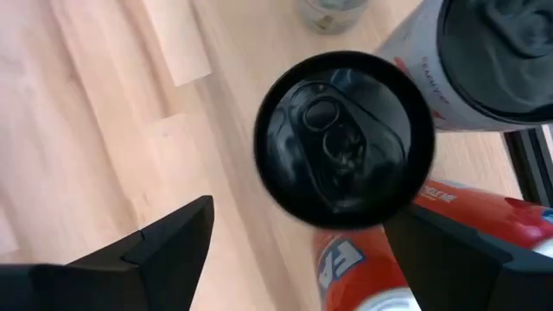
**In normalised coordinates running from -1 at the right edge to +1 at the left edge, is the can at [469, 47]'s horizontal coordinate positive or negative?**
Negative.

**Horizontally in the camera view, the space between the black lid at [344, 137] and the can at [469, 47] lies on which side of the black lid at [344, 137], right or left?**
Right.

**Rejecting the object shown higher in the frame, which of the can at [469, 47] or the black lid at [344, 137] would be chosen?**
The black lid.

